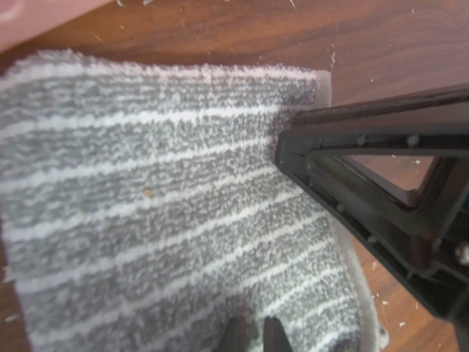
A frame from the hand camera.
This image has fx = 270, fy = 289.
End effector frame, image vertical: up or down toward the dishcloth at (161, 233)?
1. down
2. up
2
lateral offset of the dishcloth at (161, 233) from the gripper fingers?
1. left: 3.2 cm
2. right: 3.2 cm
1
